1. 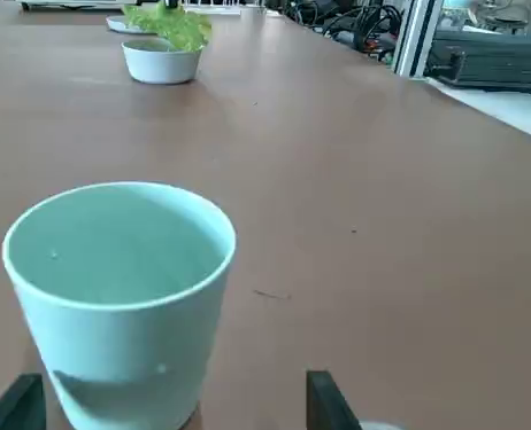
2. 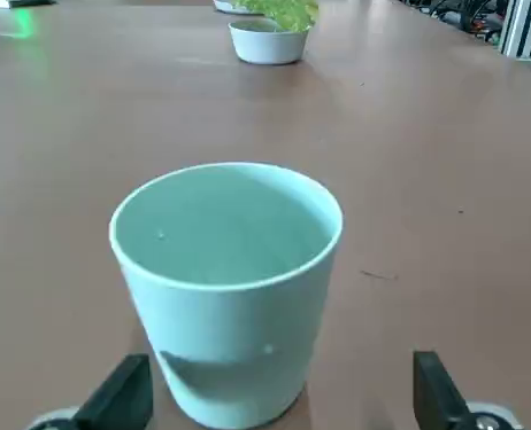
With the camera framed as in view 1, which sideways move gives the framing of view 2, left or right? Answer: Left.
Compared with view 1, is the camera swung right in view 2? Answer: No.
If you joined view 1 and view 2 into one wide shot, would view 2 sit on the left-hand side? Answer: Yes.
